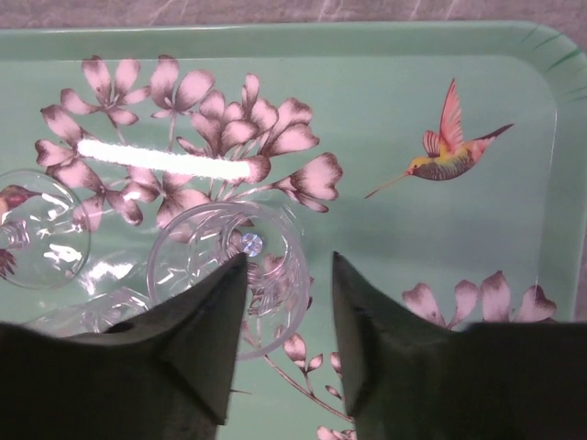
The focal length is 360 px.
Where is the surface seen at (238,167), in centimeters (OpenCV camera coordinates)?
(-3.5, -2.9, 20.3)

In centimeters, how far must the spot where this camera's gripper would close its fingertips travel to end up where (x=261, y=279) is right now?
6.7

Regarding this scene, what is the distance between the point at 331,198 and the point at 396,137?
4.8cm

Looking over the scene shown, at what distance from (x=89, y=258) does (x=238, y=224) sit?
3.81 inches

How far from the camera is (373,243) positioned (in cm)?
20.4

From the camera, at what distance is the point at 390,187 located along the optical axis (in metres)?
0.198

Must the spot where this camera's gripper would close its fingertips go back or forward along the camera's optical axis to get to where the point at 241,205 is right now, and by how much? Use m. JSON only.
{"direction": "forward", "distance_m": 0.056}

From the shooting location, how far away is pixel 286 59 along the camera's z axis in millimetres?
192

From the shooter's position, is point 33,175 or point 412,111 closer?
point 412,111

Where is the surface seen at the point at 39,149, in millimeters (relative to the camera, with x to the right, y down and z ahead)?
(-154, -40, 211)

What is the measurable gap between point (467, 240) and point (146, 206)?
0.605 feet

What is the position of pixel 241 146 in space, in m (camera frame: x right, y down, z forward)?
(-0.033, -0.040, 0.201)

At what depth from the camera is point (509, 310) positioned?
204mm

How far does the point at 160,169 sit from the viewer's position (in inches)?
8.13

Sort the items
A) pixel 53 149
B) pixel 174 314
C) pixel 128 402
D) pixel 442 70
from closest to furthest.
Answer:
pixel 128 402 → pixel 174 314 → pixel 442 70 → pixel 53 149

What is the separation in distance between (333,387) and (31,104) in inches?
9.65

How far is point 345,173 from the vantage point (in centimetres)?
19.9

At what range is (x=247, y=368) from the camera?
0.730 ft

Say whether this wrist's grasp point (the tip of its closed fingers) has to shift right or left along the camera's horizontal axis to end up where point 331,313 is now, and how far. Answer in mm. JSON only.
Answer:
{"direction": "right", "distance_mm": 24}

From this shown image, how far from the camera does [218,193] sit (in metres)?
0.206

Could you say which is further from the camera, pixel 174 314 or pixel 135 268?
pixel 135 268

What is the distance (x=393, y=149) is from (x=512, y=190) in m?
0.068

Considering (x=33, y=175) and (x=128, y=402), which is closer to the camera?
(x=128, y=402)

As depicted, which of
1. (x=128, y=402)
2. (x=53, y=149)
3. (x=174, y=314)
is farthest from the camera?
(x=53, y=149)

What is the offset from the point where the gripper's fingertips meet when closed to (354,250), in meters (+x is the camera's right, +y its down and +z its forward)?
(0.036, 0.000, 0.056)

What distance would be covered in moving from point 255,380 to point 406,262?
11.8 centimetres

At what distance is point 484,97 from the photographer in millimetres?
188
